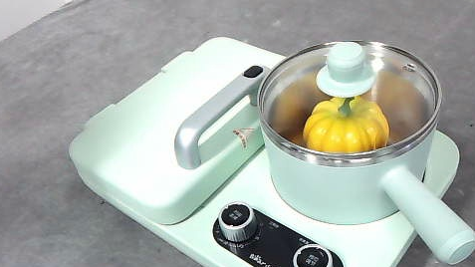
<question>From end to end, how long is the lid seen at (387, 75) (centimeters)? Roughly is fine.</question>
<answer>15 cm end to end.</answer>
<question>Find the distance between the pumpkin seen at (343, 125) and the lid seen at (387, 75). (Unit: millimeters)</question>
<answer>Best guess: 62 mm.</answer>
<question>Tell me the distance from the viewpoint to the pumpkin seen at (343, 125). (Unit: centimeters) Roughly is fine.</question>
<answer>It's roughly 42 cm from the lens.</answer>
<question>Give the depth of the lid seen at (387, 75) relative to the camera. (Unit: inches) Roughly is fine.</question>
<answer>17 in.</answer>
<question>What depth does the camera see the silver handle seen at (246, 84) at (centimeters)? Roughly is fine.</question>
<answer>Its depth is about 45 cm.</answer>
